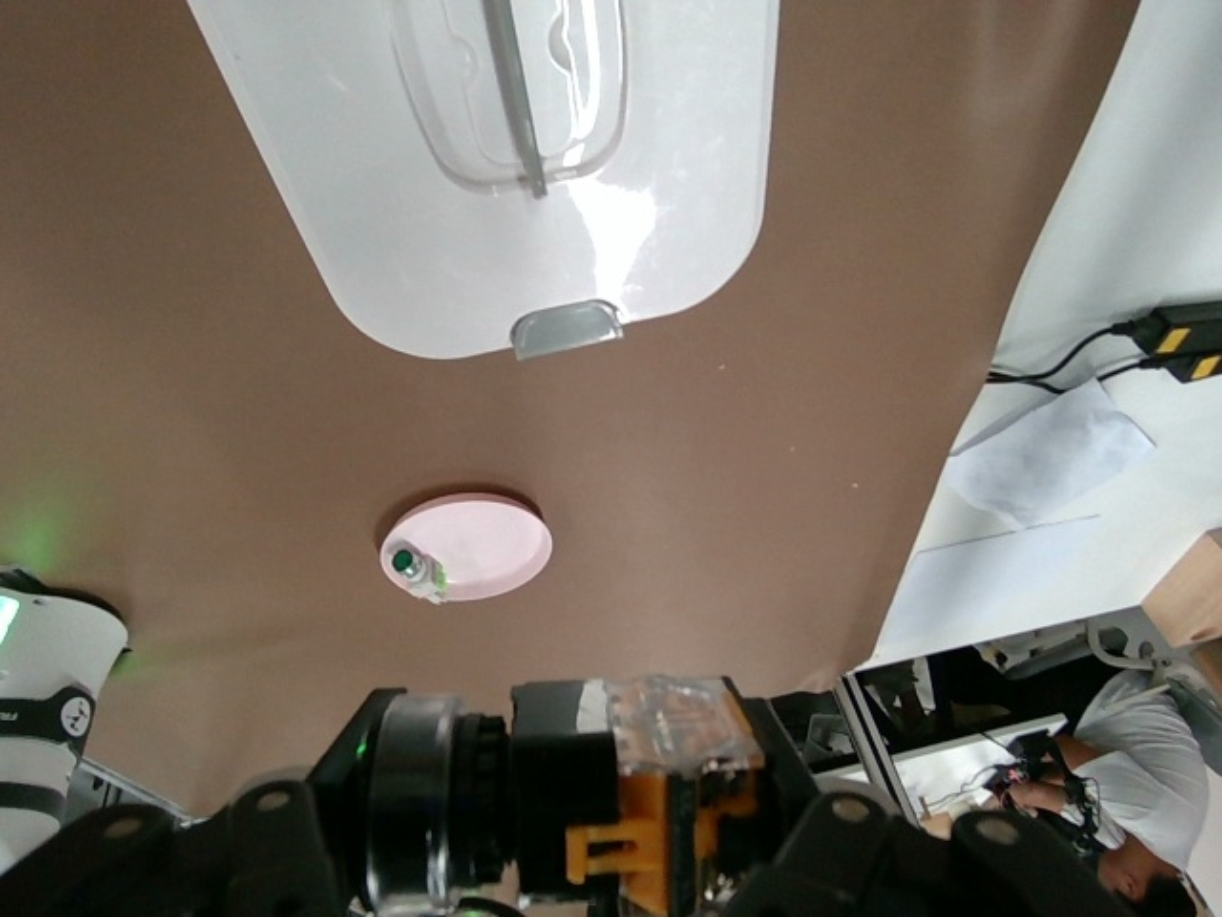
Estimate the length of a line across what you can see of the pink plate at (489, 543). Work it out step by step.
Actual span ≈ 18.2 cm
Edge pixels: (382, 547), (550, 547)
Span in pixels = 550 − 382 = 168 px
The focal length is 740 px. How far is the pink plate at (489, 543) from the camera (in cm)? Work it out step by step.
Distance from the camera = focal length × actual span ÷ span in pixels = 740 × 18.2 ÷ 168 = 80.2 cm
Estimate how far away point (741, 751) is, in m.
0.13
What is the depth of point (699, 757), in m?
0.12
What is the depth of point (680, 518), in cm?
87.3
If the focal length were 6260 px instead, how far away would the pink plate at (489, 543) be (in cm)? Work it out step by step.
Distance from the camera = focal length × actual span ÷ span in pixels = 6260 × 18.2 ÷ 168 = 678.2 cm
